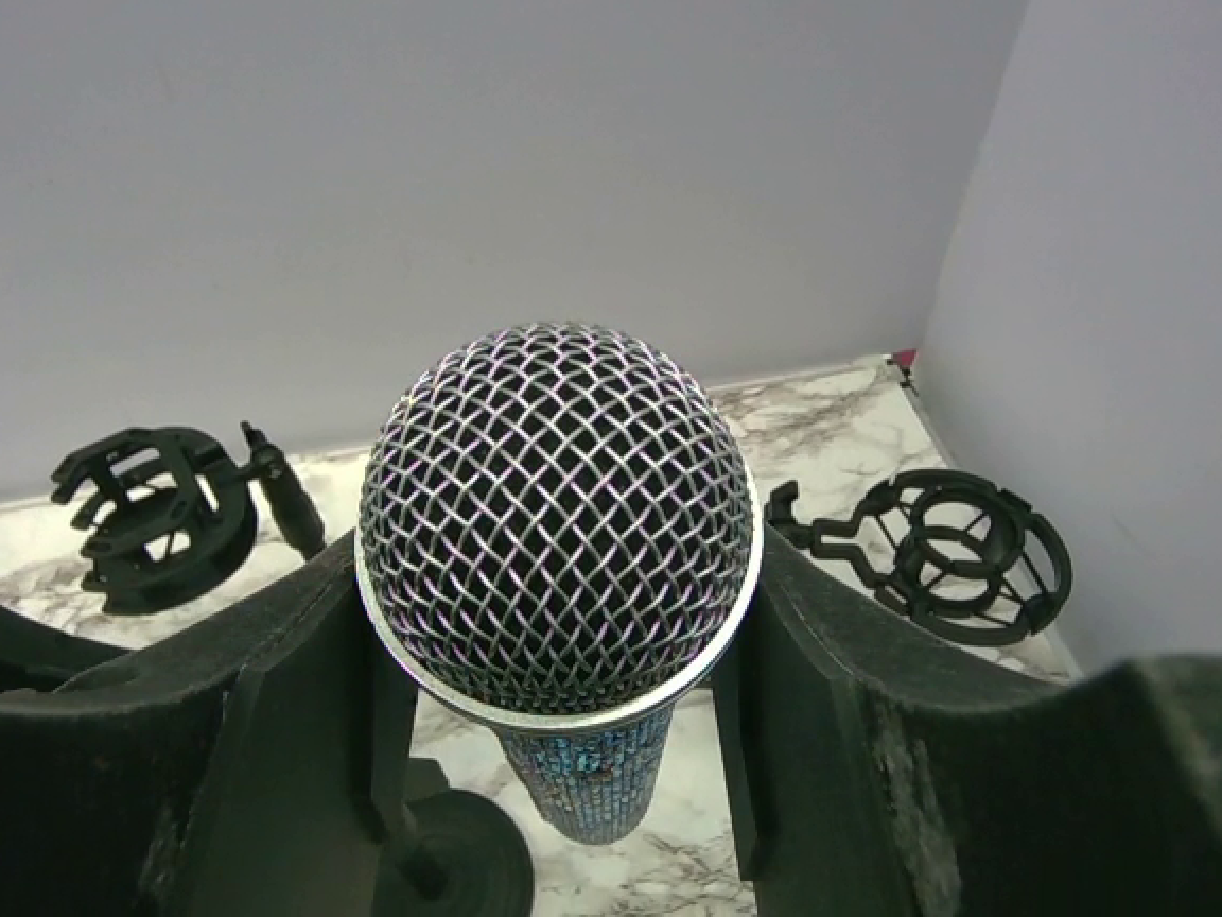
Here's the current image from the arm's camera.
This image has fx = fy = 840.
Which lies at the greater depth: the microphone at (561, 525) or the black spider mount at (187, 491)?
black spider mount
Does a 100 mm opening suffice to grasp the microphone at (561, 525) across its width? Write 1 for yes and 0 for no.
1
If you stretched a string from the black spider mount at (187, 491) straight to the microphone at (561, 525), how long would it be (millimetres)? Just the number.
385
